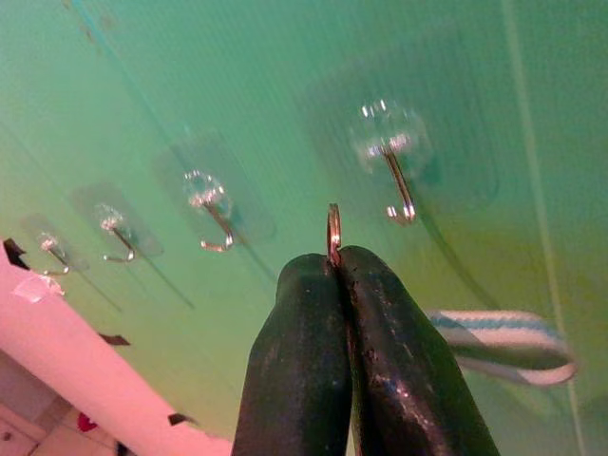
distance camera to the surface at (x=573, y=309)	135mm
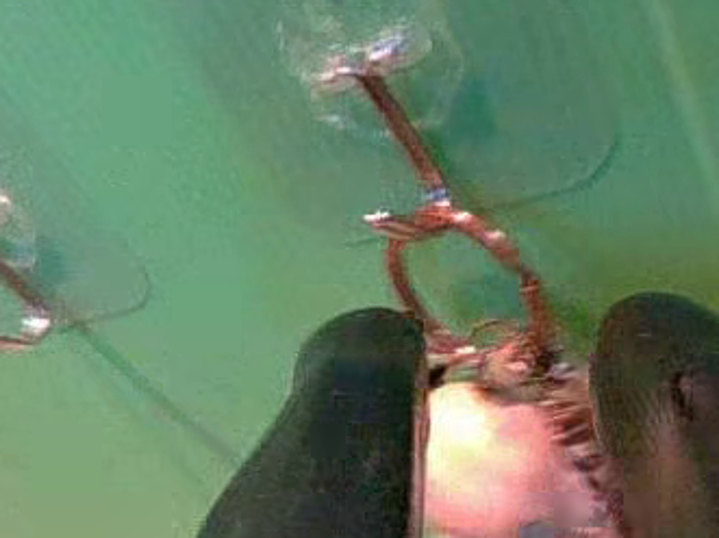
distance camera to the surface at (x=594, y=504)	121mm
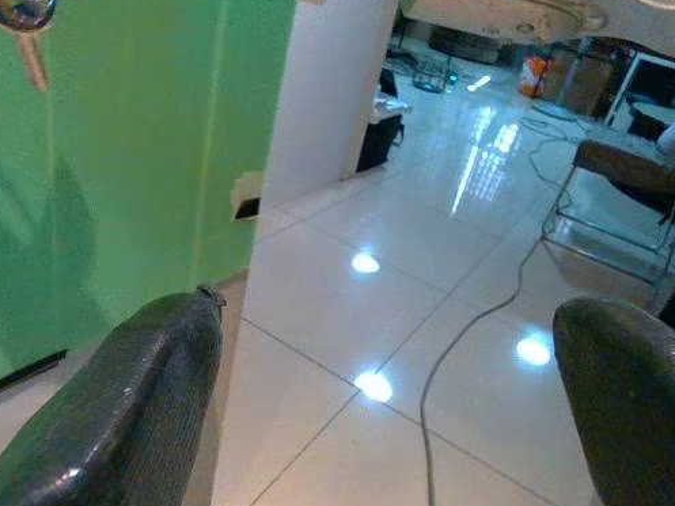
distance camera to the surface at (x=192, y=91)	344mm
